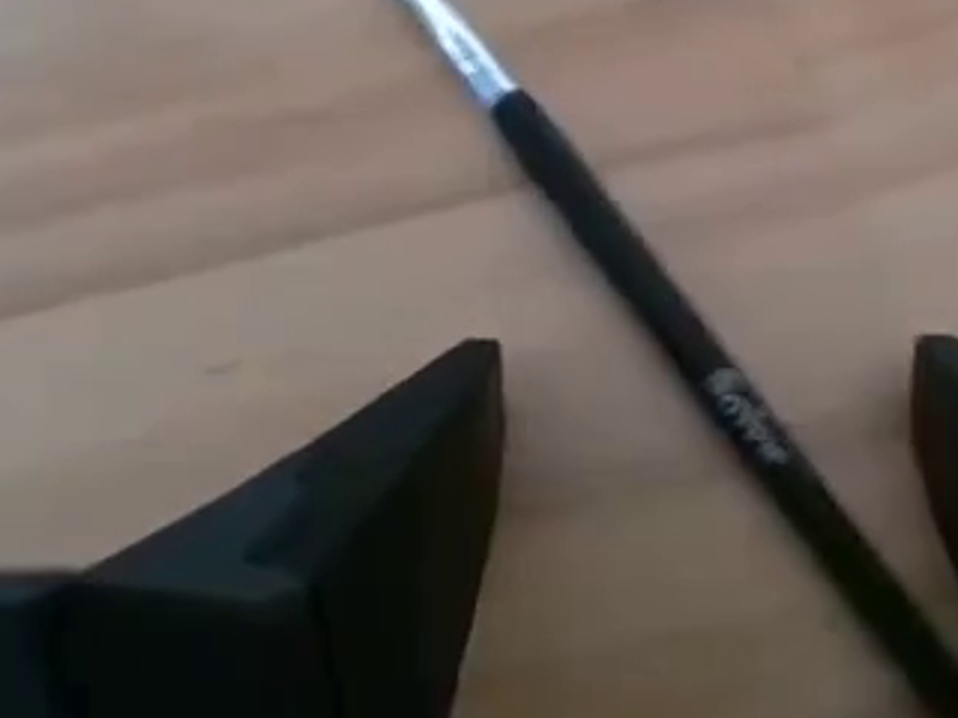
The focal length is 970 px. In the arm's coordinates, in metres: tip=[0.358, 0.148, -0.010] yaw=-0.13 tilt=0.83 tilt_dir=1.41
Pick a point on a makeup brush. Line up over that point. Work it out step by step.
Makeup brush: at (621, 276)
Going straight down, the gripper lands at: (716, 391)
Offset right in the picture: about -0.012 m
Offset up in the picture: about 0.014 m
Picture right, in the arm's axes = (cos(yaw), sin(yaw)) = (cos(-0.13), sin(-0.13)) = (0.992, -0.130)
Picture up, in the arm's axes = (-sin(yaw), cos(yaw)) = (0.130, 0.992)
Move = offset right * picture right + offset up * picture up = -0.012 * (0.992, -0.130) + 0.014 * (0.130, 0.992) = (-0.010, 0.015) m
Target = tip + move = (0.358, 0.148) + (-0.010, 0.015) = (0.348, 0.163) m
Length of the move = sqrt((-0.010)^2 + 0.015^2) = 0.018 m
Lined up already (within 0.02 m)? 0.018 < 0.02, so yes
